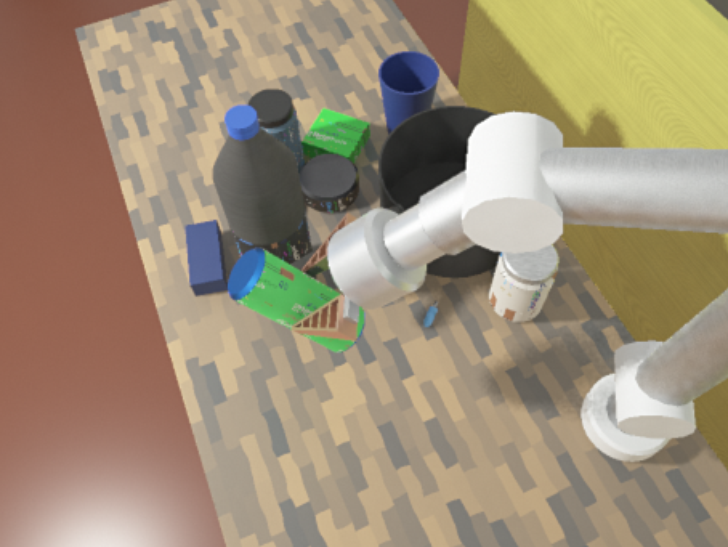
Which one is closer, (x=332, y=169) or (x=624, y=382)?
(x=624, y=382)

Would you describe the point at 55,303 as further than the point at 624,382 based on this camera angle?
Yes

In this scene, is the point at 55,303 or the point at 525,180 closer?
the point at 525,180

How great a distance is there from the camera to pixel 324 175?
3.017 ft

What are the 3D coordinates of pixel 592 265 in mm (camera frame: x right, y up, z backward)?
(486, 17, -1418)

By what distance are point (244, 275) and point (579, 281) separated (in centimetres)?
47.4

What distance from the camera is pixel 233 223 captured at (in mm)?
707

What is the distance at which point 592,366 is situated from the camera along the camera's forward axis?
2.658ft

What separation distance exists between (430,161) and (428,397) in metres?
0.349

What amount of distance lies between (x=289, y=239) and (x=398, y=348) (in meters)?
0.204

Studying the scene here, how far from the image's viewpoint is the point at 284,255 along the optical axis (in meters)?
0.754

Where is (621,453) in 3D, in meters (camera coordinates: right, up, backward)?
(0.279, -0.194, -0.733)

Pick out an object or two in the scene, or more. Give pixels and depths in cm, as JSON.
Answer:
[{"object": "bottle", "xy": [260, 190], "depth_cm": 65.0}, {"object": "box", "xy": [206, 259], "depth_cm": 86.2}, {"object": "cup", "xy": [406, 79], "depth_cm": 96.0}, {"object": "can", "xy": [283, 294], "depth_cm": 59.7}]

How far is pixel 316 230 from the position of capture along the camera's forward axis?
917 mm

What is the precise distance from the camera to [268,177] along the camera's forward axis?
64.7 cm

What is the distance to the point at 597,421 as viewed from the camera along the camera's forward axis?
2.435ft

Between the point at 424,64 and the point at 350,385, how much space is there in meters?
0.460

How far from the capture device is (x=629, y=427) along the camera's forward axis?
68.0 cm
